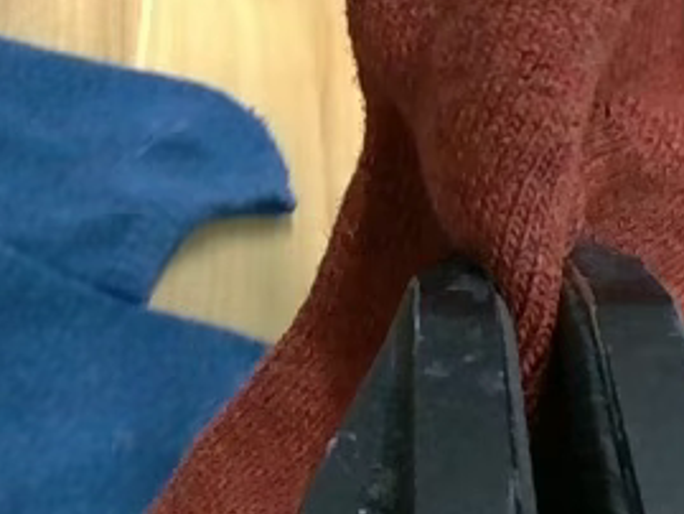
**Question:** Is point [565, 283] less than 40 millimeters from the camera? Return JSON.
**Answer:** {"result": false}

**Question:** Point [575, 156] is how far from the camera (mm)? Return JSON.
**Answer:** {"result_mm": 91}

**Question:** Which of these two is further from the camera: point [489, 398], the knit rust sock at [553, 49]? Return JSON.
**Answer:** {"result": "knit rust sock at [553, 49]"}

